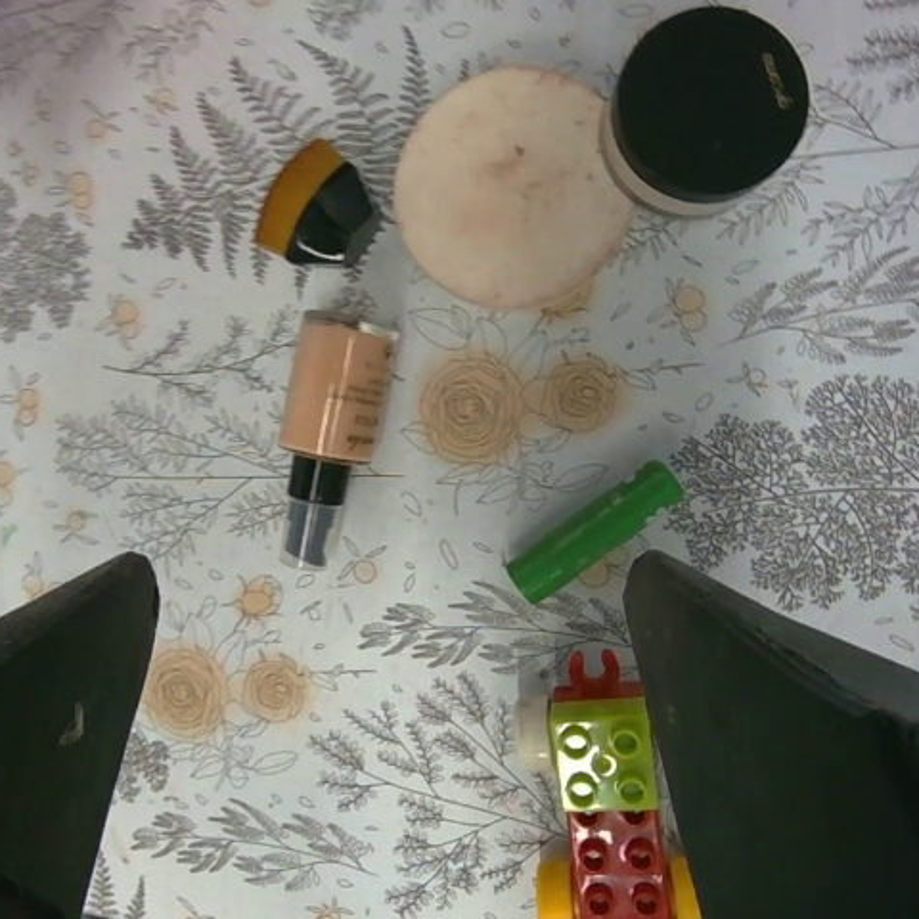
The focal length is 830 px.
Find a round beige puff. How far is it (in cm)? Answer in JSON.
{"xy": [514, 209], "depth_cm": 30.2}
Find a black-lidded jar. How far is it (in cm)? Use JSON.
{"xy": [705, 119], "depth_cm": 26.6}
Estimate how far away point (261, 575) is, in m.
0.34
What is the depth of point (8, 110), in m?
0.36
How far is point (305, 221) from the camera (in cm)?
30.8
